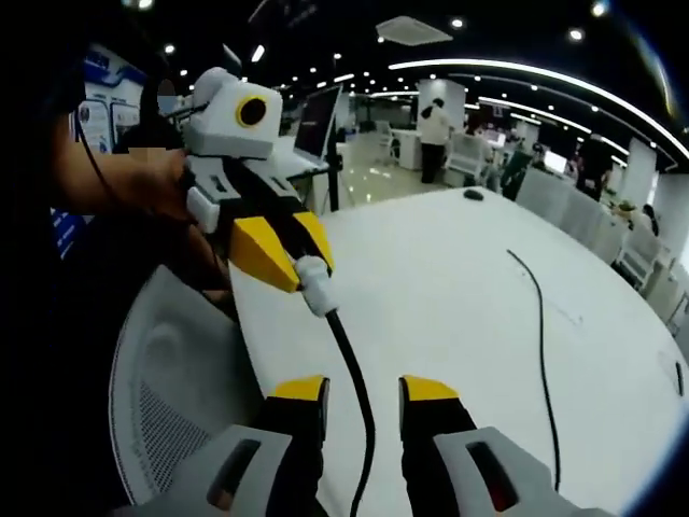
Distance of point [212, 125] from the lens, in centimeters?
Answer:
12 cm
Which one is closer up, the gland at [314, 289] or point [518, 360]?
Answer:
the gland at [314, 289]
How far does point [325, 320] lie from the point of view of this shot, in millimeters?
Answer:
368 mm
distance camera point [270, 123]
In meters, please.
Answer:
0.15 m
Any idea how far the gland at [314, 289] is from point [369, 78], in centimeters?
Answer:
652 cm
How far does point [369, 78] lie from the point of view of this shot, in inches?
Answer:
172 in
